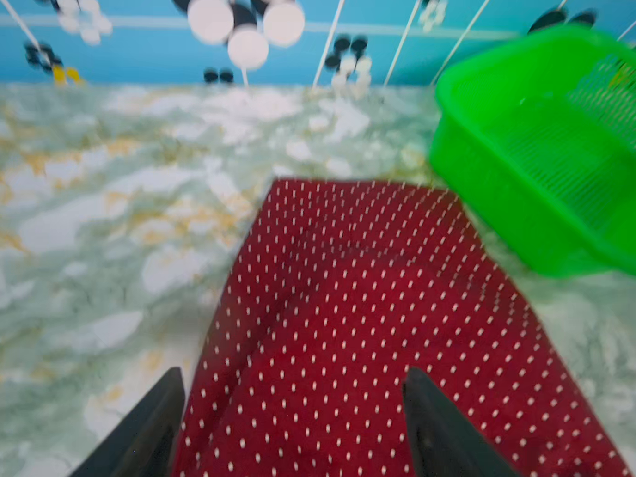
Measure the gap from the fingertips to the dotted fabric at pixel column 356, row 307. [cm] 17.8 centimetres.
